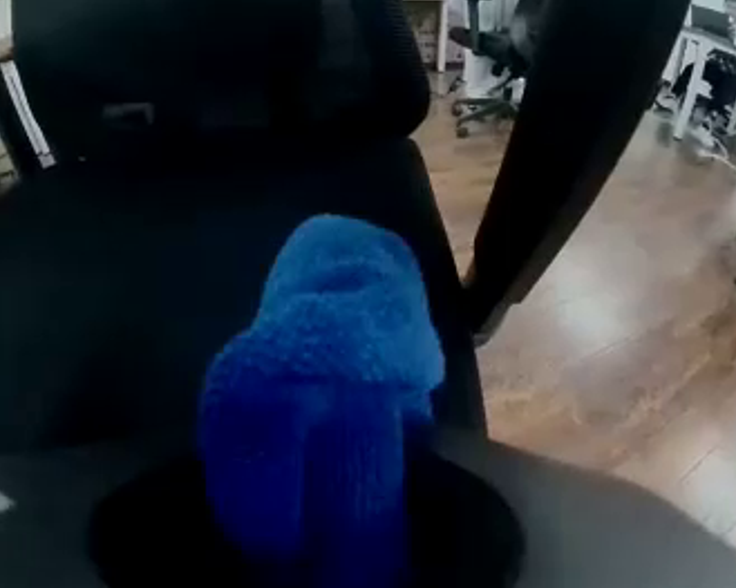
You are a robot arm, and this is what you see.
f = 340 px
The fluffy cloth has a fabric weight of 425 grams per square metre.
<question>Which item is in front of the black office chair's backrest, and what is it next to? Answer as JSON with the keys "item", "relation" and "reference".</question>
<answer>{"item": "blue cloth", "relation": "in front of", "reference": "chair backrest"}</answer>
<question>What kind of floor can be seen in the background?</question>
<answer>A wood-look floor</answer>
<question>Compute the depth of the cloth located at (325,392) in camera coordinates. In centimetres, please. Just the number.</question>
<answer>7.0</answer>
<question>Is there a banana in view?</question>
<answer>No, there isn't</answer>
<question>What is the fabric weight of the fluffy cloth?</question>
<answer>425 grams per square metre</answer>
